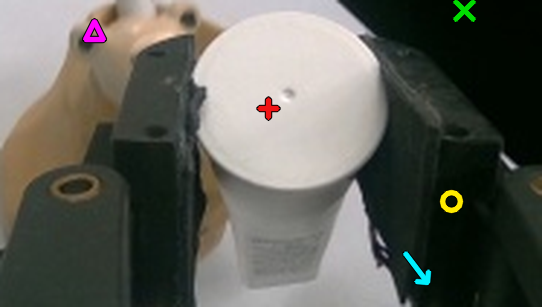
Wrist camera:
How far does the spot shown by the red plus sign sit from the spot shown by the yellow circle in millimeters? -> 31 millimeters
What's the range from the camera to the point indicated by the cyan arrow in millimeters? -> 87 millimeters
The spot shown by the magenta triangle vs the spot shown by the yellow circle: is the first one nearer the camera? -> No
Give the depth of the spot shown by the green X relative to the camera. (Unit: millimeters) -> 937 millimeters
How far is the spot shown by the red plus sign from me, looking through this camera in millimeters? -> 98 millimeters
